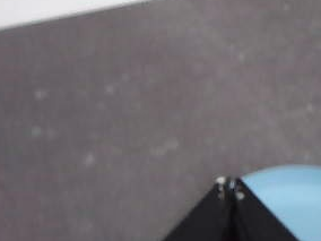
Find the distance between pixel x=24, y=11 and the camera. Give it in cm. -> ~80.3 cm
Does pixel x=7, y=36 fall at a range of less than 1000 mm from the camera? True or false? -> true
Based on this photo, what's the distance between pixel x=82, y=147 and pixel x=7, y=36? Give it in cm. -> ~29.7 cm
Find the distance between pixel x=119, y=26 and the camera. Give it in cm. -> ~79.2 cm
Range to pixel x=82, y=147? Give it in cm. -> ~57.1 cm
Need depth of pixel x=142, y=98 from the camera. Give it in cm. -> ~63.6 cm
